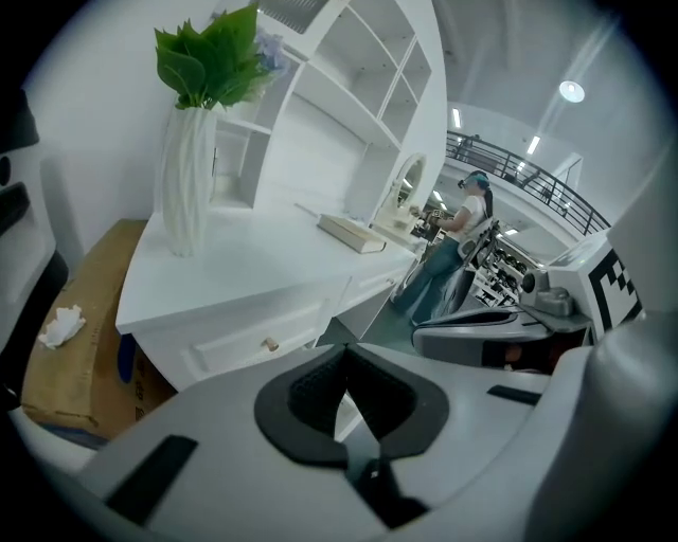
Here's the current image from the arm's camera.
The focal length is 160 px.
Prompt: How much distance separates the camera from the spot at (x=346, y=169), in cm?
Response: 90.8

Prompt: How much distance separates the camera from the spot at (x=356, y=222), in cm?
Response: 92.1

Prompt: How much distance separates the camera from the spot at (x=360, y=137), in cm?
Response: 78.8

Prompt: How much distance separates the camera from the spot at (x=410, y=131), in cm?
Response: 72.9

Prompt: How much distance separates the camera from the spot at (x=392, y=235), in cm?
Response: 127.9

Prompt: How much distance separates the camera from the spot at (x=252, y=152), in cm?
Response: 43.6

